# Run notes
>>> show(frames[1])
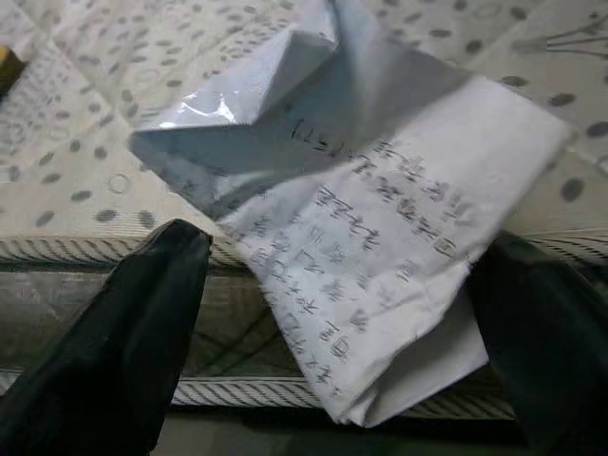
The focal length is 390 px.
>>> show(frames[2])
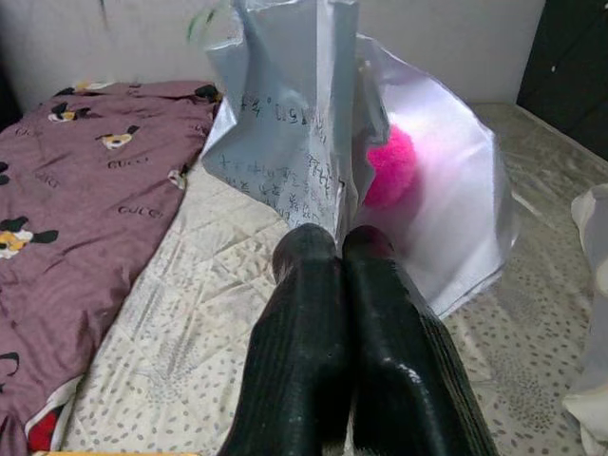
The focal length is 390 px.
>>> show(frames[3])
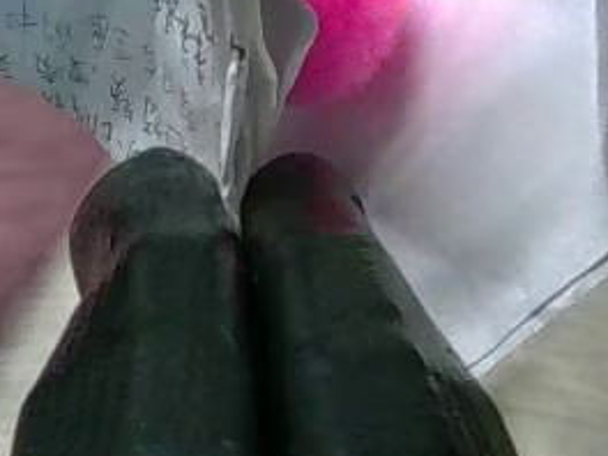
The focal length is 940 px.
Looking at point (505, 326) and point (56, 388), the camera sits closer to point (56, 388).
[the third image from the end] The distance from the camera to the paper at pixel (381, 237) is 8.4 cm.
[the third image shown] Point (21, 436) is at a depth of 6.4 cm.
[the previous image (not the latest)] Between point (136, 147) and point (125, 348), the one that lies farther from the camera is point (136, 147).
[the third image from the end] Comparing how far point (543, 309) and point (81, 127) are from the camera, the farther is point (81, 127).
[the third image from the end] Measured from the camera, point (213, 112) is 8.7 cm away.
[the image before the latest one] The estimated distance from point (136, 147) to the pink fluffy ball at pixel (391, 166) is 106.6 cm.
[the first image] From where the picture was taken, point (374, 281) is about 8.5 cm away.
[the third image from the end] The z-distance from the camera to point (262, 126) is 8.8 cm.
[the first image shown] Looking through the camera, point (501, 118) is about 7.7 cm away.
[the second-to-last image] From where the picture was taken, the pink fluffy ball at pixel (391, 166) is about 11.6 cm away.
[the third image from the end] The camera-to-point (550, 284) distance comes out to 6.7 cm.
